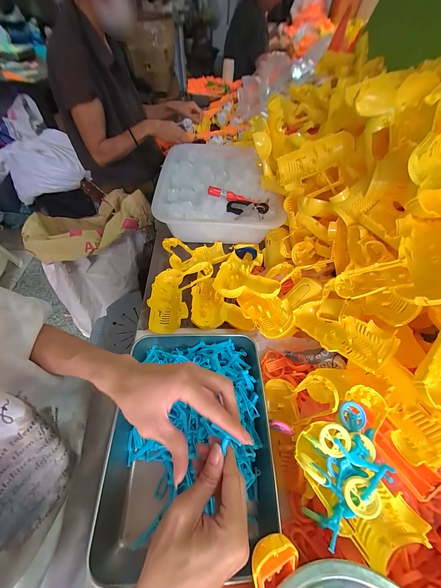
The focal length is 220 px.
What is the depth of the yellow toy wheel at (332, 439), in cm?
22.4
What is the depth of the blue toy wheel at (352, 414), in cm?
24.6
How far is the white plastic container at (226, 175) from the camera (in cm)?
58.9
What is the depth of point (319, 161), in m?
0.399
